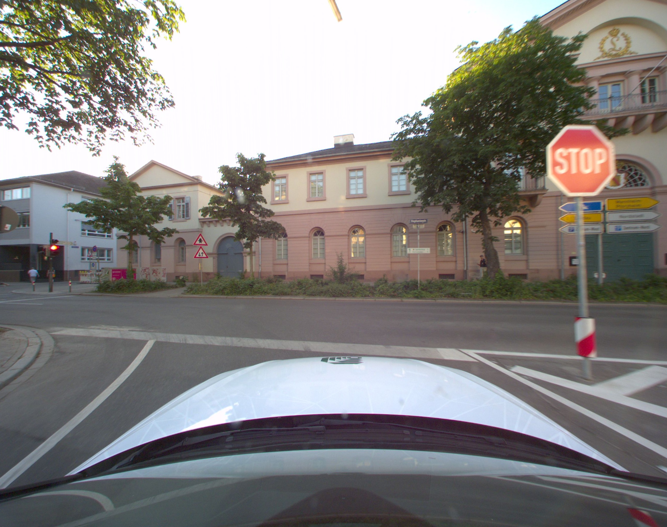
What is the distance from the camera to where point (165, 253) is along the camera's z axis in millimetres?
22305

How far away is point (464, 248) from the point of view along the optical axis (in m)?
16.7

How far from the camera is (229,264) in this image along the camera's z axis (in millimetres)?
21539

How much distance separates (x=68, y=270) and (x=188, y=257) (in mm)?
19364

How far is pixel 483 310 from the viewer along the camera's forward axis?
7.71 m

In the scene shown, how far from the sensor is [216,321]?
6.55 metres

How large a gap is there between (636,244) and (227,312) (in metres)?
22.4

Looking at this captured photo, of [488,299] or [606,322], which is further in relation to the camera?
[488,299]

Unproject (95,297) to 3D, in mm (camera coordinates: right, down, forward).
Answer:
(-12694, 1853, 13075)

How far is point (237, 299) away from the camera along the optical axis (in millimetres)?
11681

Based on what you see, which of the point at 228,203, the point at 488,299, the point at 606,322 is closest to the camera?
the point at 606,322

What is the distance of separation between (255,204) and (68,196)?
3168 cm

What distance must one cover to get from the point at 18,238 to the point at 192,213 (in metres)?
22.3

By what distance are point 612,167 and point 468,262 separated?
46.5 ft

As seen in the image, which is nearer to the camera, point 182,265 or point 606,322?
point 606,322

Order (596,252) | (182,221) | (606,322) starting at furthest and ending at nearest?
(182,221), (596,252), (606,322)

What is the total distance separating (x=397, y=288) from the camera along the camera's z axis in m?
12.4

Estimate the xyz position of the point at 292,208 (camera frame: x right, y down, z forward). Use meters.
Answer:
(-3.62, -4.14, 19.59)

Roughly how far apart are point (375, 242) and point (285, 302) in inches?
385

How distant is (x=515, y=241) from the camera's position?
627 inches

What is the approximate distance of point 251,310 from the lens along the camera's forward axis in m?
8.21

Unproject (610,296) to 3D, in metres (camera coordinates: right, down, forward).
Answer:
(10.60, 1.31, 9.70)

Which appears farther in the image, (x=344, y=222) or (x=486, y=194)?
(x=344, y=222)
